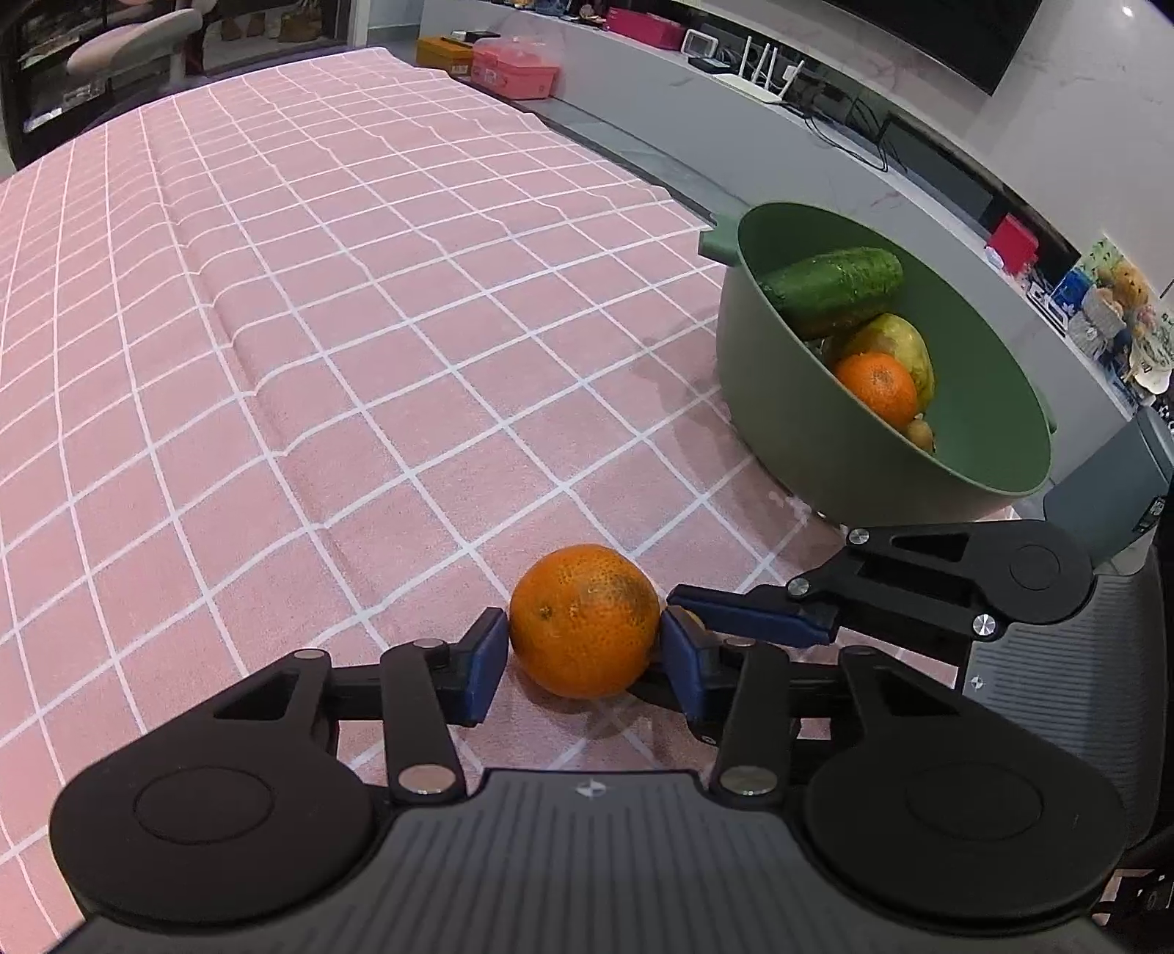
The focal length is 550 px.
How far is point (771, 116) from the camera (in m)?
1.179
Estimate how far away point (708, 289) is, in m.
0.327
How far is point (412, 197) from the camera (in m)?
0.311
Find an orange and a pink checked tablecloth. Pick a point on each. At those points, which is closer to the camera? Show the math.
Orange: pixel (585, 621), depth ≈ 13.8 cm
Pink checked tablecloth: pixel (293, 330), depth ≈ 22.7 cm
Comparison: 13.8 < 22.7
Closer to the camera: orange
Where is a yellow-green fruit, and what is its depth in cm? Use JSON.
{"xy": [899, 340], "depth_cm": 24.8}
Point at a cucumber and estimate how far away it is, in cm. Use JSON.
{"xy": [833, 282], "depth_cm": 20.6}
